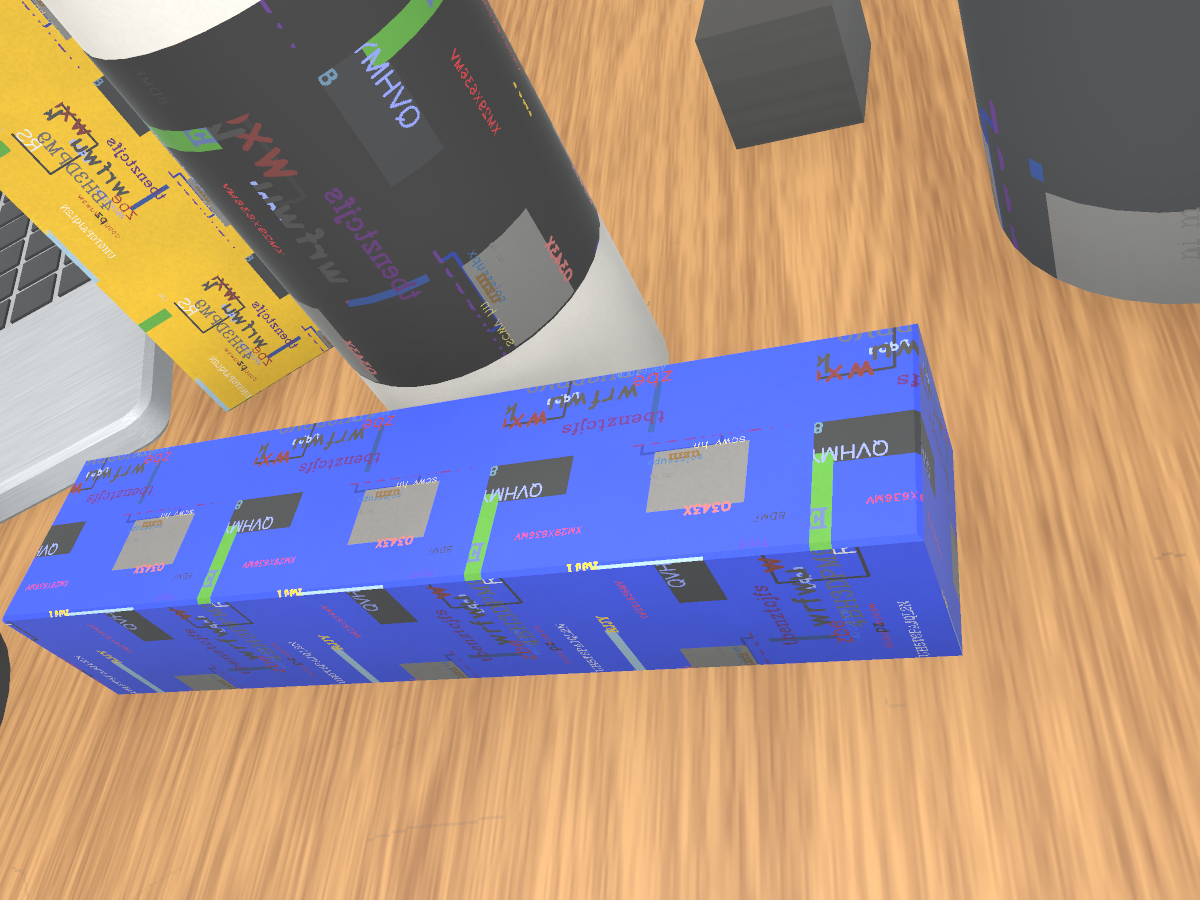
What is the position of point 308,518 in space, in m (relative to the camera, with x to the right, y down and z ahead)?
(-0.055, 0.013, 0.205)

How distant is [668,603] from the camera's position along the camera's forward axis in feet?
0.58

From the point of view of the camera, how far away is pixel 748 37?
25.6 cm

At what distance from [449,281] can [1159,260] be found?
0.12 metres

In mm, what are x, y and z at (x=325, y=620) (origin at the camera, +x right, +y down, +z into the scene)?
(-50, 31, 201)

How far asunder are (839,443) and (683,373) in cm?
3.4

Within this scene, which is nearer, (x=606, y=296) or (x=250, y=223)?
(x=250, y=223)

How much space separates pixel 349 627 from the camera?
0.20 m

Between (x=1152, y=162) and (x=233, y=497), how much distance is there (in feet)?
0.57

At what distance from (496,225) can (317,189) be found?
0.03 metres

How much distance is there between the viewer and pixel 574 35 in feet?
1.16

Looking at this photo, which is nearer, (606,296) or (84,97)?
(606,296)

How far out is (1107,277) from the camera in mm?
196

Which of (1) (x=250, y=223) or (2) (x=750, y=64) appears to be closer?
(1) (x=250, y=223)

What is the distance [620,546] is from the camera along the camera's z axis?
0.17m

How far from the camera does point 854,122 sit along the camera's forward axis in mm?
269

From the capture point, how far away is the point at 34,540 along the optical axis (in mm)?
302
